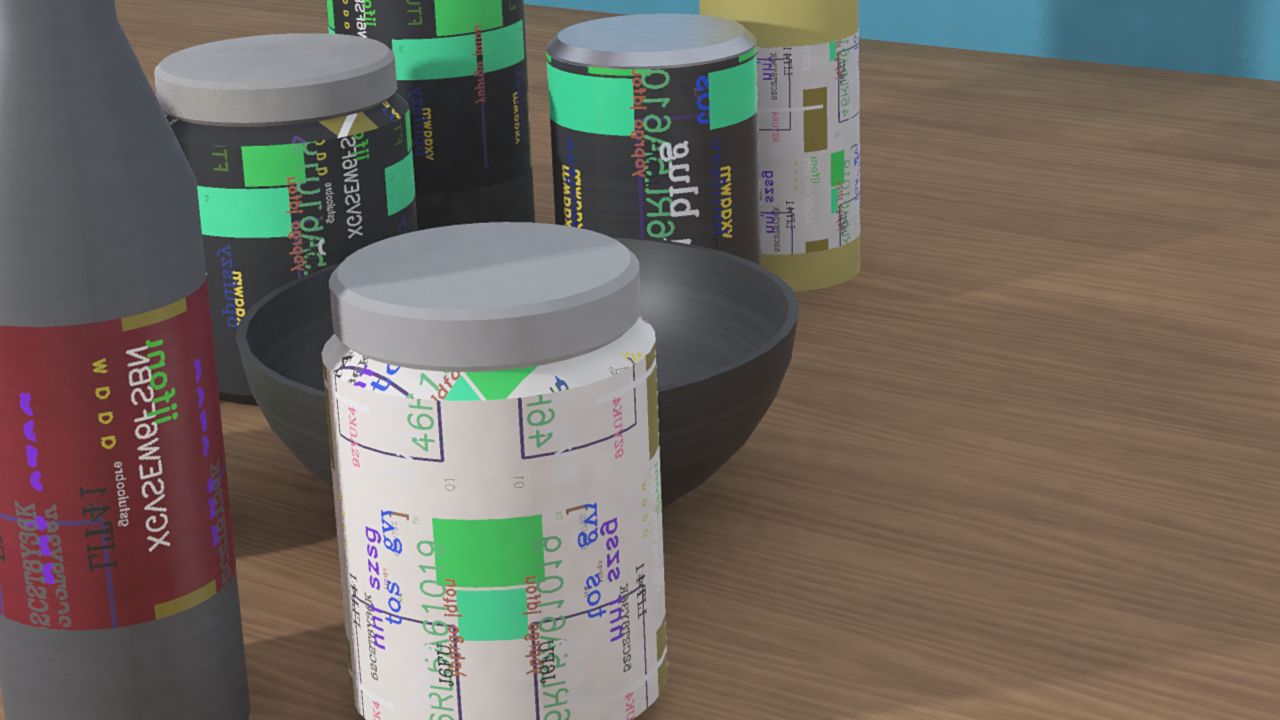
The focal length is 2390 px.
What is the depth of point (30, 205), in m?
0.528
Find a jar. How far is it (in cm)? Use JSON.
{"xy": [497, 476], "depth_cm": 54.4}
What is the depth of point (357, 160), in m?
0.792
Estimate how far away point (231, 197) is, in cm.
78.6
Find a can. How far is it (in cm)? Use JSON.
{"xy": [657, 130], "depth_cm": 81.5}
